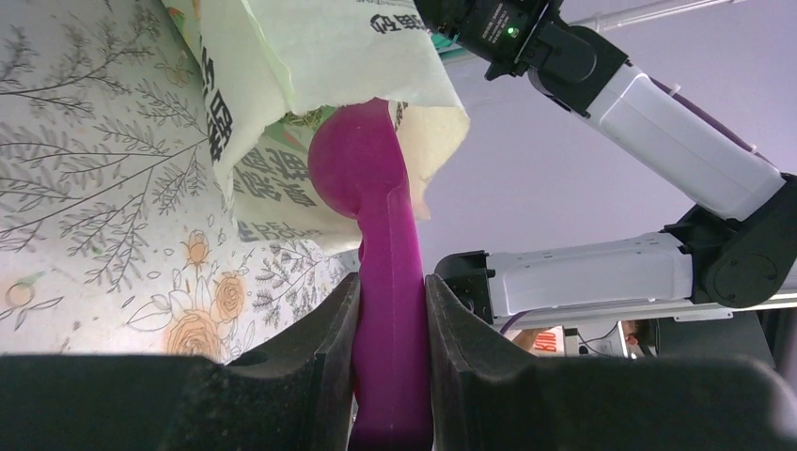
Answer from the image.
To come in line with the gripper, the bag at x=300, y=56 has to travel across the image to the right.
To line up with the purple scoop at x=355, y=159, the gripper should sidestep left.
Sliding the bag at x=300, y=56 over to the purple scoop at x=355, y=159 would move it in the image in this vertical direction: down.
